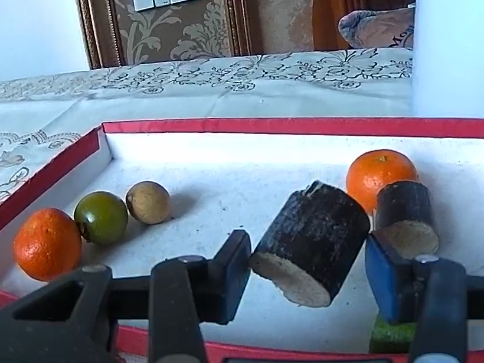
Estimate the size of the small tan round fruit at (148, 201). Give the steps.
Actual span ≈ 2.9 cm
Opposite edges: (141, 181), (156, 224)
Span in the image = √((156 - 141)² + (224 - 181)²) = 46 px
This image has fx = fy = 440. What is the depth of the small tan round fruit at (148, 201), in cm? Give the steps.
Distance from the camera = focal length · actual span / span in the image = 440 · 2.9 / 46 = 27.7 cm
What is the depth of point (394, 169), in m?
0.248
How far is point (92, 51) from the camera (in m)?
0.909
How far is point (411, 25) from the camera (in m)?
1.065
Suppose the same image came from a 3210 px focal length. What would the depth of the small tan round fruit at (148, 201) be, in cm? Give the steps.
Distance from the camera = focal length · actual span / span in the image = 3210 · 2.9 / 46 = 202.4 cm
